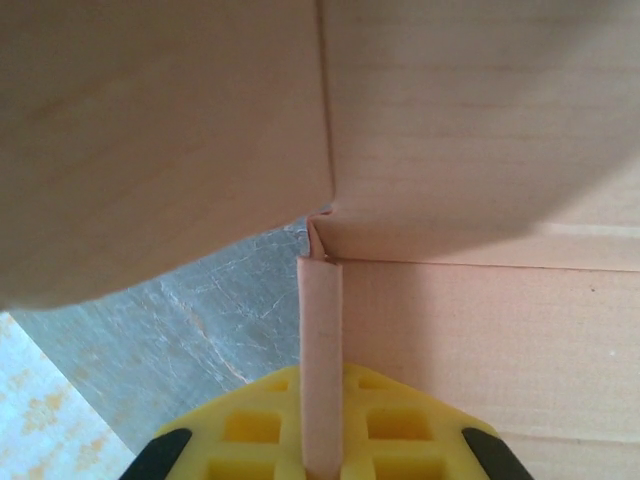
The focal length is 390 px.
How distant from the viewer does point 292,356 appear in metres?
0.22

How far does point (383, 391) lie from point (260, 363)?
0.588ft

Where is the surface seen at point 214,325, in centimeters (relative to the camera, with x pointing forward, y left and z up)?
(23.2, 6.5, -5.3)

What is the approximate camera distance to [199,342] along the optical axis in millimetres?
255

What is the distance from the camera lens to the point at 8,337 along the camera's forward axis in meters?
0.40

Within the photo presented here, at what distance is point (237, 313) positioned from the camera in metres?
0.21

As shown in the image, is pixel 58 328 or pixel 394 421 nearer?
pixel 394 421

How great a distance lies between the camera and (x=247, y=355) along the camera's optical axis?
9.44 inches

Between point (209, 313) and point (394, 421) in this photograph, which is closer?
point (394, 421)

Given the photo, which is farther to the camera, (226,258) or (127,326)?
(127,326)

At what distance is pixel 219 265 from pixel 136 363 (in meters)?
0.20

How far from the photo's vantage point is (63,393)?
0.48 m

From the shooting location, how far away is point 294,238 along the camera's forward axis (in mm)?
157

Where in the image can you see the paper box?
(470,121)

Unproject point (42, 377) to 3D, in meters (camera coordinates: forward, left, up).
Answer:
(0.448, 0.326, -0.163)

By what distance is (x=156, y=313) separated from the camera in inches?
9.93

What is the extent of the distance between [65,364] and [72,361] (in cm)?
3.1

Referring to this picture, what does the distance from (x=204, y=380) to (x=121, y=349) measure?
0.275 ft
